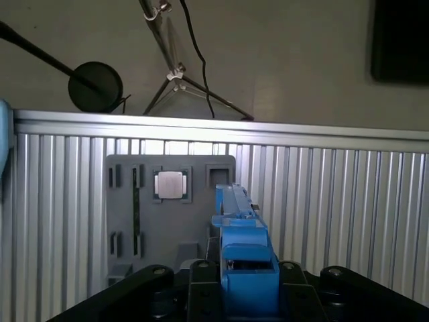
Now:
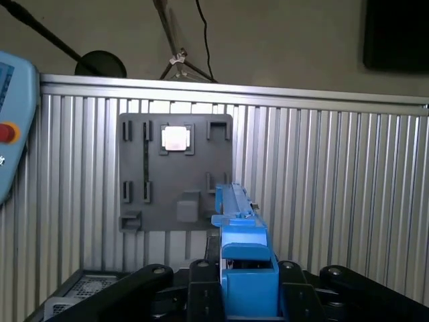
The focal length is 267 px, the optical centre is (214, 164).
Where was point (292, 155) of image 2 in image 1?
[303, 200]
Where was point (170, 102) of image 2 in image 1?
[164, 142]
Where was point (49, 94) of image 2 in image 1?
[25, 133]
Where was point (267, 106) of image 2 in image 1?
[275, 145]
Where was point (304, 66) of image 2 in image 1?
[309, 78]
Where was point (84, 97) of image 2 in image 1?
[65, 136]
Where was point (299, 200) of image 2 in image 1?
[311, 250]
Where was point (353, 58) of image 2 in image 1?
[360, 68]
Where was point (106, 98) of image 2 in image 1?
[91, 137]
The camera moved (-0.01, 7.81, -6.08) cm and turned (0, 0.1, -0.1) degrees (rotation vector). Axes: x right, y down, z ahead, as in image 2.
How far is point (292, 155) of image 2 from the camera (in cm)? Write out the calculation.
Same point in image 1: (303, 200)
Lens distortion: small
With the camera's turn undone = (303, 200) rotated by (0, -0.1, 0.1) degrees = (302, 200)
Disparity in y = 200 - 155 = 45 px
Pixels from centre = 200 - 164 = 36 px
Depth = (focal length * move down - pixels from centre * move ahead) / disparity = (267 * 7.81 - 36 * (-6.08)) / 45 = (2085.27 - (-218.88)) / 45 = 2304.15 / 45 = 51.2 cm
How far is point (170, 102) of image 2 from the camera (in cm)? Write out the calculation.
Same point in image 1: (164, 142)
Lens distortion: small
With the camera's turn undone = (164, 142) rotated by (0, -0.1, 0.1) degrees = (164, 142)
Disparity in y = 142 - 102 = 40 px
Pixels from centre = 142 - 164 = -22 px
Depth = (focal length * move down - pixels from centre * move ahead) / disparity = (267 * 7.81 - (-22) * (-6.08)) / 40 = (2085.27 - 133.76) / 40 = 1951.51 / 40 = 48.8 cm
